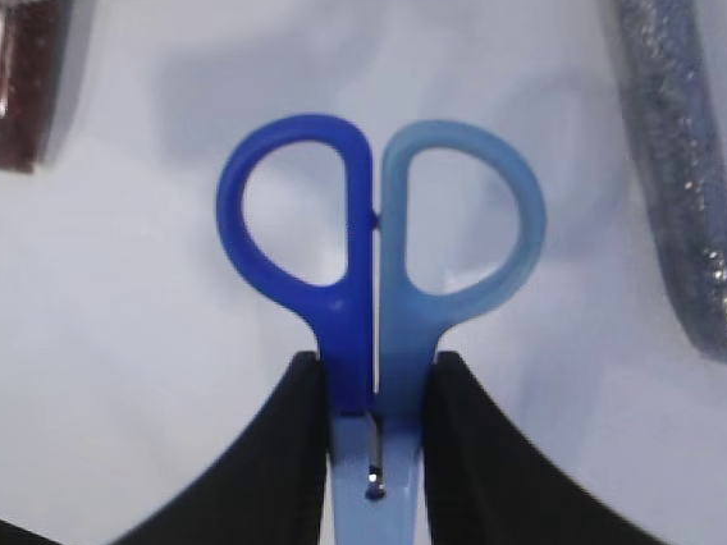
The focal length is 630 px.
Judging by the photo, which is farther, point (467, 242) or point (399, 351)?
point (467, 242)

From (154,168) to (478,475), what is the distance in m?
0.12

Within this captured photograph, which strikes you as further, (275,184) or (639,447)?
(639,447)

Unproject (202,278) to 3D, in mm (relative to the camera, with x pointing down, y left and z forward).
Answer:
(1, 43, 170)

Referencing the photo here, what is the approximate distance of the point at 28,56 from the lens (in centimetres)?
13.9

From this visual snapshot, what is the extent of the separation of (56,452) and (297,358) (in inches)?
4.87

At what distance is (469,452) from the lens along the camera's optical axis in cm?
8.4

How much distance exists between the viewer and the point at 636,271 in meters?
0.16

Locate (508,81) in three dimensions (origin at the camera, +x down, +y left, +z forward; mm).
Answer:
(-44, -33, 140)

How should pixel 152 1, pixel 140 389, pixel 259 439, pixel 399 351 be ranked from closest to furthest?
pixel 259 439
pixel 399 351
pixel 152 1
pixel 140 389

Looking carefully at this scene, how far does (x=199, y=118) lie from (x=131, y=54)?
21 millimetres

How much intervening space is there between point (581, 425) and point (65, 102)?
15.9 centimetres

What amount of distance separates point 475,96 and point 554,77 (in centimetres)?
1.8

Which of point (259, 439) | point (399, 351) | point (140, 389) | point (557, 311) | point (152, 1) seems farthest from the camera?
point (140, 389)

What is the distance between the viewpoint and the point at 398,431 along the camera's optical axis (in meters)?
0.12

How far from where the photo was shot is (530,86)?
0.14 m

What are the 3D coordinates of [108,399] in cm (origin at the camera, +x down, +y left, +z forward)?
(3.7, 7.5, 18.9)

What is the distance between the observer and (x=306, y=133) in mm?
97

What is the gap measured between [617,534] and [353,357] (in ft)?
0.18

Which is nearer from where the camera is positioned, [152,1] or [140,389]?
[152,1]

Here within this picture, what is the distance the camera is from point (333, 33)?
0.14 metres

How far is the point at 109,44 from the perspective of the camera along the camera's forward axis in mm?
146

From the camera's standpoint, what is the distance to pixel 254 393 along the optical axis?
0.18 m
